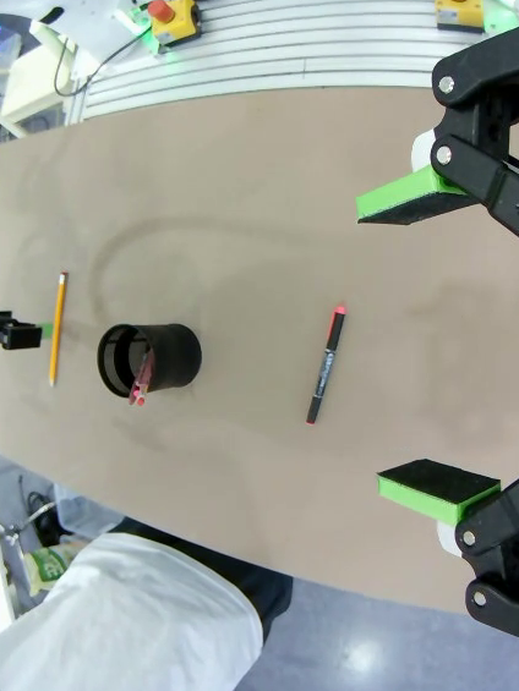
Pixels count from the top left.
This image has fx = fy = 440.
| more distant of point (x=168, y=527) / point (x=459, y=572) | point (x=168, y=527) |
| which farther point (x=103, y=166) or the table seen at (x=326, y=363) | point (x=103, y=166) |
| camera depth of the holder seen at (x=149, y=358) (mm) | 467 |
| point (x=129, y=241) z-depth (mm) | 588 |
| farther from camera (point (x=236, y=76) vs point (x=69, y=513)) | point (x=69, y=513) |
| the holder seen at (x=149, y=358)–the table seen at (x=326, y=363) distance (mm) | 191 |
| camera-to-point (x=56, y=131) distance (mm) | 645 |
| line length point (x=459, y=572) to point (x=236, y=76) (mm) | 801 |
